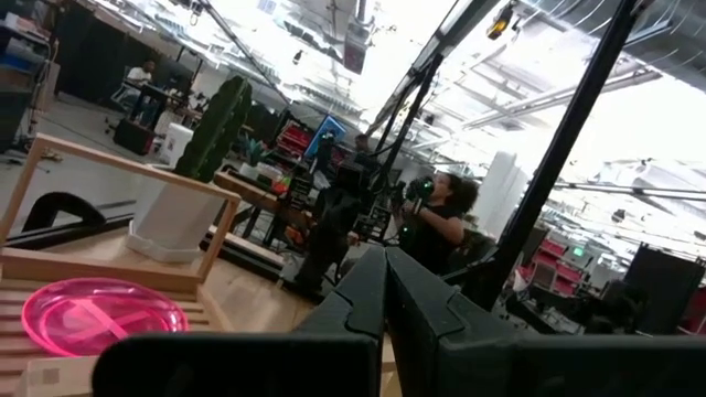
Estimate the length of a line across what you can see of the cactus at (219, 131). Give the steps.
Physical size ≈ 6.6 cm
Opposite edges: (201, 121), (234, 139)
Size in pixels = √((234 − 201)² + (139 − 121)²) = 38 px
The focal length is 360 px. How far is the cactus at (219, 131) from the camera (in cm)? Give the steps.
Distance = focal length × physical size ÷ size in pixels = 360 × 6.6 ÷ 38 = 62.5 cm
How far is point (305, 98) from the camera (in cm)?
544.3
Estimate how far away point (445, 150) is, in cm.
547.4
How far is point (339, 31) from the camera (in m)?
5.08
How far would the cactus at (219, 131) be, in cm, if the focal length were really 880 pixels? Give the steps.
Distance = focal length × physical size ÷ size in pixels = 880 × 6.6 ÷ 38 = 152.8 cm
